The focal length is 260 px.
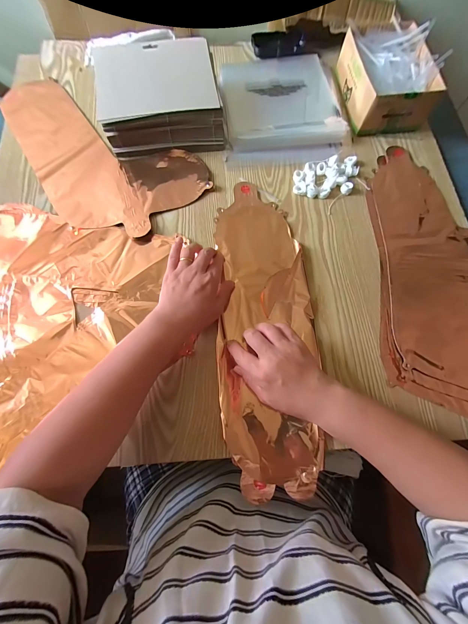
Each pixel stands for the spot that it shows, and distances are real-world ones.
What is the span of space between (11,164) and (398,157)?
702 mm

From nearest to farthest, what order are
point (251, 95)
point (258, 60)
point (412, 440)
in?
point (412, 440) → point (251, 95) → point (258, 60)

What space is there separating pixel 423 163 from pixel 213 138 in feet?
1.266

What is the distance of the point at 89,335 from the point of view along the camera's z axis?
14.66 inches

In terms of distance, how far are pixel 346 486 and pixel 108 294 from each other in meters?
0.544

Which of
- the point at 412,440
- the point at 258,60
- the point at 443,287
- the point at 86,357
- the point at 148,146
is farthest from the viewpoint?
the point at 258,60

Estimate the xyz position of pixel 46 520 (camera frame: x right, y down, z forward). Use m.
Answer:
(-0.141, 0.157, 0.197)

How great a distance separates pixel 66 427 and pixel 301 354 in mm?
250

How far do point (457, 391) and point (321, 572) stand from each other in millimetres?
289

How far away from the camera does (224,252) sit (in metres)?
0.417

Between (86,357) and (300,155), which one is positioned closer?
(86,357)

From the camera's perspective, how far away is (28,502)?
0.651ft

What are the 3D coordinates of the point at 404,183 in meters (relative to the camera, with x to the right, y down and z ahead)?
(0.300, -0.226, 0.459)

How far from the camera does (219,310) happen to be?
0.372 m

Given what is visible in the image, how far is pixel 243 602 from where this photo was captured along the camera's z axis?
0.627 ft

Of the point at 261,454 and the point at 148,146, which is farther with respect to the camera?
the point at 148,146

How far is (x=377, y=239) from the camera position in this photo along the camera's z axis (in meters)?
0.430

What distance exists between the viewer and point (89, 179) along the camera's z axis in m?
0.457

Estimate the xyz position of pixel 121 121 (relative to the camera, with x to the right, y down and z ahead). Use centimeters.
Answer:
(-17.9, -30.5, 41.7)

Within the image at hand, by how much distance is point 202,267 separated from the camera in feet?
1.161

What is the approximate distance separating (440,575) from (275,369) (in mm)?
224

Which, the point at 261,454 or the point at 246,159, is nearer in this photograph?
the point at 261,454

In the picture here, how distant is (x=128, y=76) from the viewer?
17.36 inches
